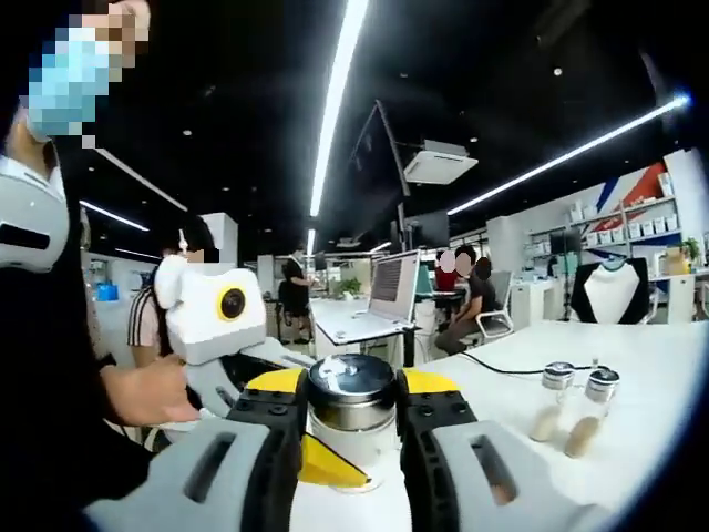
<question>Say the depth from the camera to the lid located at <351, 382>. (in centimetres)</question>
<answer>10.3</answer>
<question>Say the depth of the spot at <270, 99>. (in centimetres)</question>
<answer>197.2</answer>
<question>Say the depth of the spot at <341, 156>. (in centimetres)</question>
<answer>336.3</answer>
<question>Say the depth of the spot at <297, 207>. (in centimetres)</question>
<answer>512.2</answer>
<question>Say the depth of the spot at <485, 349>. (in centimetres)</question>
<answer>68.5</answer>
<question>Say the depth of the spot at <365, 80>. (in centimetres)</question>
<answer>186.7</answer>
